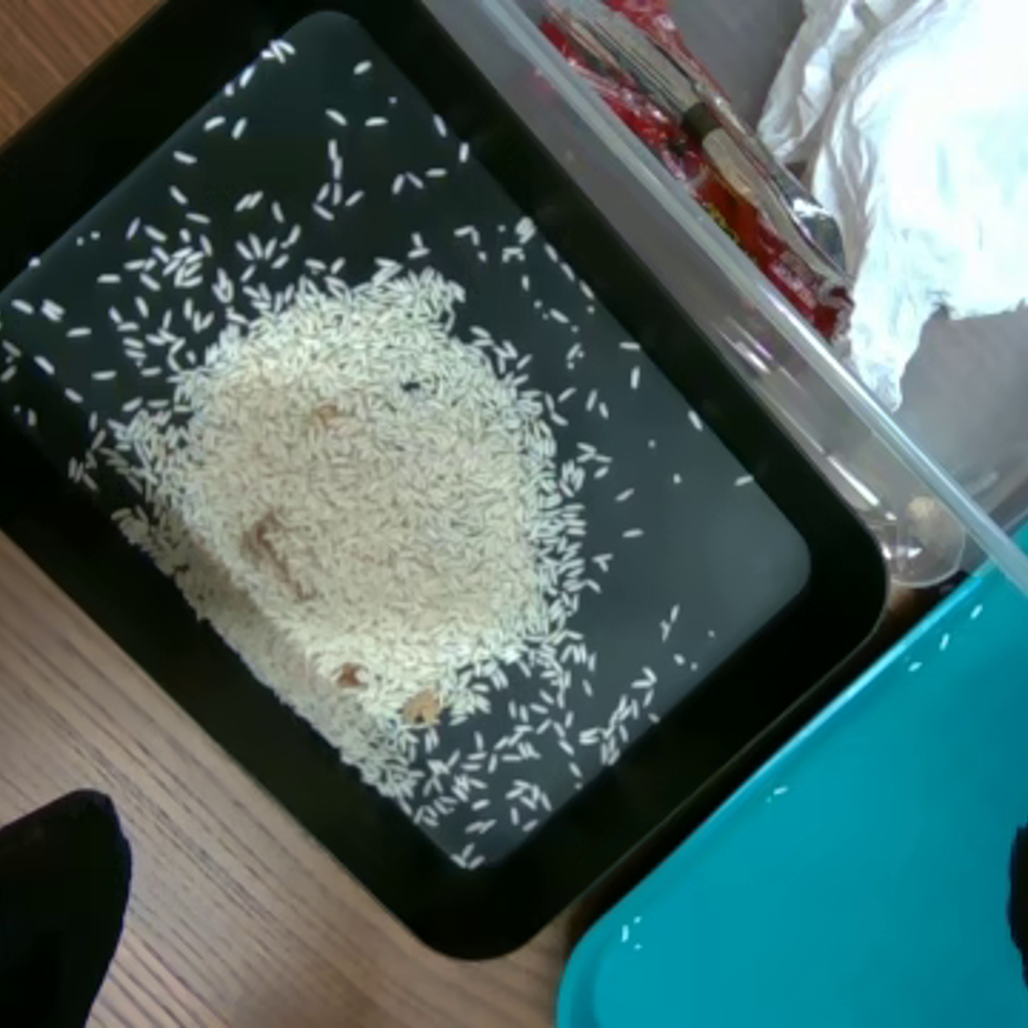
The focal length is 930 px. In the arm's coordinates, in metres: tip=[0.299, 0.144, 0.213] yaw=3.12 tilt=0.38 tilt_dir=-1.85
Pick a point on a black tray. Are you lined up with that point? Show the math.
Black tray: at (15, 209)
Going straight down, the gripper lands at: (507, 561)
Gap right in the picture: about -0.147 m
Gap up in the picture: about 0.109 m
Picture right, in the arm's axes = (cos(yaw), sin(yaw)) = (cos(3.12), sin(3.12)) = (-1.000, 0.022)
Picture up, in the arm's axes = (-sin(yaw), cos(yaw)) = (-0.022, -1.000)
Move = gap right * picture right + gap up * picture up = -0.147 * (-1.000, 0.022) + 0.109 * (-0.022, -1.000) = (0.145, -0.112) m
Target = tip + move = (0.299, 0.144) + (0.145, -0.112) = (0.444, 0.032) m
Distance to move = sqrt(0.145^2 + (-0.112)^2) = 0.183 m
Lined up (within 0.02 m)? 0.183 >= 0.02, so no
